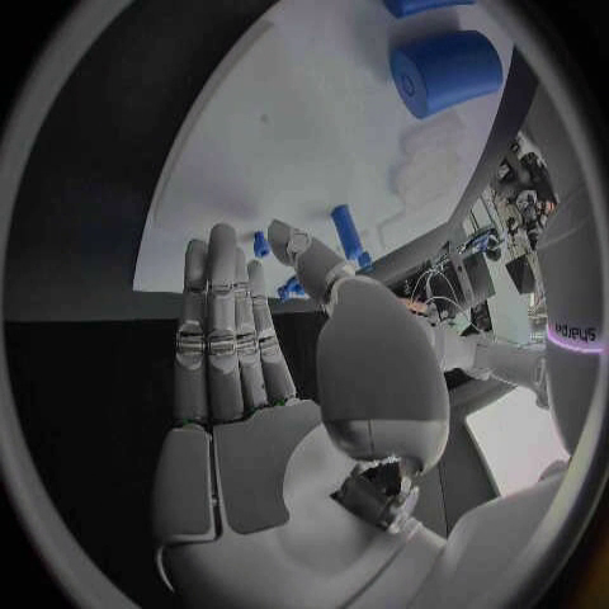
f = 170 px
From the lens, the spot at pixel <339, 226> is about 137mm away.
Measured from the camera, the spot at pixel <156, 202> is 75mm away.
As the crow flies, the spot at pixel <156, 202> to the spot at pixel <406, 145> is 185mm.
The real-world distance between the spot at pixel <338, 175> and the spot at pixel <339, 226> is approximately 34mm.
